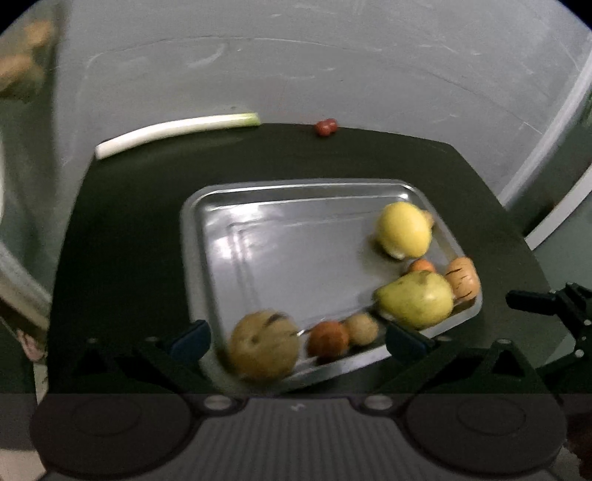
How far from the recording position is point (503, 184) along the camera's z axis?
2.464ft

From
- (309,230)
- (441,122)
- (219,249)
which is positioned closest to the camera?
(219,249)

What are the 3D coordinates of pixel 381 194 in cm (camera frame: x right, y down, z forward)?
(10.4, -7.2, 30.9)

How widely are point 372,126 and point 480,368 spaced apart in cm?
46.2

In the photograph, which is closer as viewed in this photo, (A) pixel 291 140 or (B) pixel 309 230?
(B) pixel 309 230

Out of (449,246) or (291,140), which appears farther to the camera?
(291,140)

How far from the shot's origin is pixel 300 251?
24.1cm

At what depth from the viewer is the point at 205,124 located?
1.051ft

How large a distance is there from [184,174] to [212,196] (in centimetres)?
5.7

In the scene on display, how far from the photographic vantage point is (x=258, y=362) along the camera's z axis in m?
0.16

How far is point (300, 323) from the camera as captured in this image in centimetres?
20.6

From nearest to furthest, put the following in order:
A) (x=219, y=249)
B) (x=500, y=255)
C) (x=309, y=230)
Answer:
(x=219, y=249)
(x=309, y=230)
(x=500, y=255)

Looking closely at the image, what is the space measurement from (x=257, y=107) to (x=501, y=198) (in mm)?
900

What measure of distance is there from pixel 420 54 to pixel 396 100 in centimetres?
10.0

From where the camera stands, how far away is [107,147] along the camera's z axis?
263 millimetres

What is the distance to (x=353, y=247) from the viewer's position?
255 mm

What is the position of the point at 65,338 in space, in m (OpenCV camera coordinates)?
(-0.178, 0.066, 0.156)

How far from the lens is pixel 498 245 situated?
0.31m

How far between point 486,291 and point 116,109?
1.673 feet

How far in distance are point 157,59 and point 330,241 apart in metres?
0.30

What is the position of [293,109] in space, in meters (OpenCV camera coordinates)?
(0.002, -0.218, 0.374)

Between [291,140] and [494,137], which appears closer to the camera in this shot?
[291,140]

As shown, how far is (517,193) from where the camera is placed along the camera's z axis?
70.1cm
